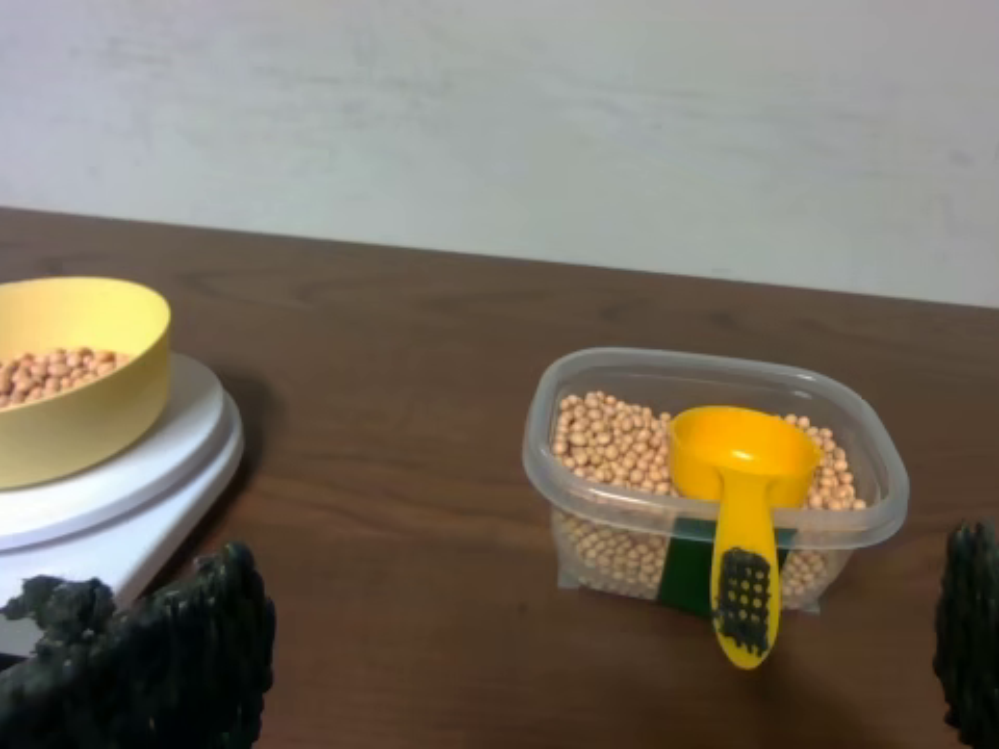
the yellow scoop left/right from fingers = right: 5 cm
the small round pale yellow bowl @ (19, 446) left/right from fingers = left: 22 cm
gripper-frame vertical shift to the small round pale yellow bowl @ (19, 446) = down: 6 cm
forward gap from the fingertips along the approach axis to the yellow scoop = 16 cm
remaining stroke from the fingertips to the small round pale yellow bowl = 14 cm
